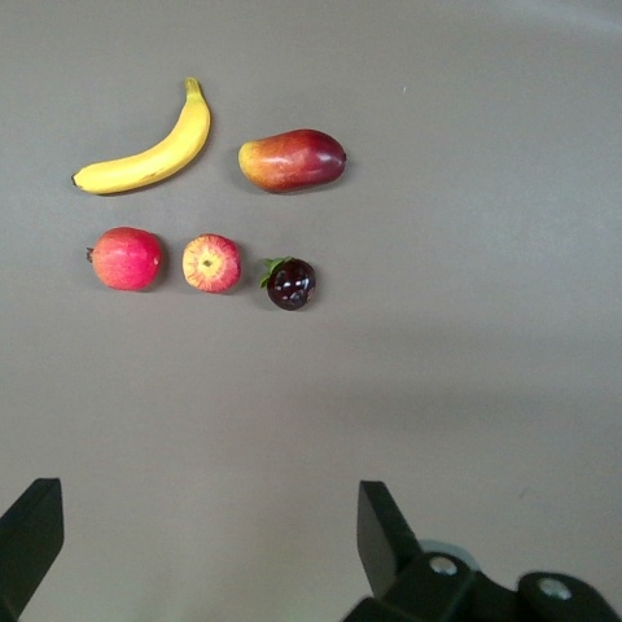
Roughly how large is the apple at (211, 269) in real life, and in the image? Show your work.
True size ~ 6.6 cm
Edge pixels: (211, 233), (211, 292)
Size in the image = 292 - 233 = 59 px
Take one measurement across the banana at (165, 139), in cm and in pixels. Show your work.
True size ~ 16.9 cm
Edge pixels: (100, 195), (208, 104)
Size in the image = sqrt((208 - 100)**2 + (195 - 104)**2) = 141 px
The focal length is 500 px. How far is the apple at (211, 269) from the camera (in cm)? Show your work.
Depth = focal length * true size / size in the image = 500 * 6.6 / 59 = 55.9 cm
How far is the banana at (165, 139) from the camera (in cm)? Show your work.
Depth = focal length * true size / size in the image = 500 * 16.9 / 141 = 59.9 cm
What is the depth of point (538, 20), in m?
0.577
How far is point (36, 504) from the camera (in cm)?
13.2
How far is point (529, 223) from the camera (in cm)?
60.5
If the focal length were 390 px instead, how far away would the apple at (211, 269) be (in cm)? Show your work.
Depth = focal length * true size / size in the image = 390 * 6.6 / 59 = 43.6 cm
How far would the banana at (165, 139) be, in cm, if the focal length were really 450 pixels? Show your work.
Depth = focal length * true size / size in the image = 450 * 16.9 / 141 = 53.9 cm
